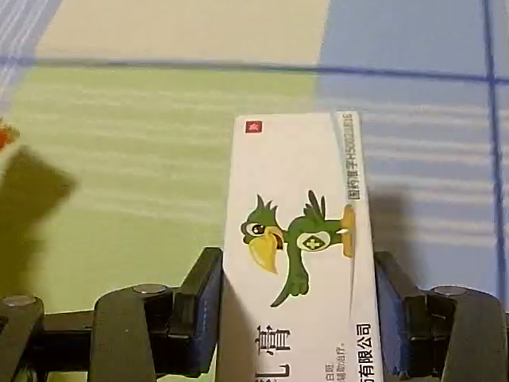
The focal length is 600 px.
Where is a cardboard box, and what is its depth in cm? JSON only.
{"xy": [300, 352], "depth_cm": 11.9}
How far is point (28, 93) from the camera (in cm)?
26.9
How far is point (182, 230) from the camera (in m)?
0.219
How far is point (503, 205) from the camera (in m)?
0.212
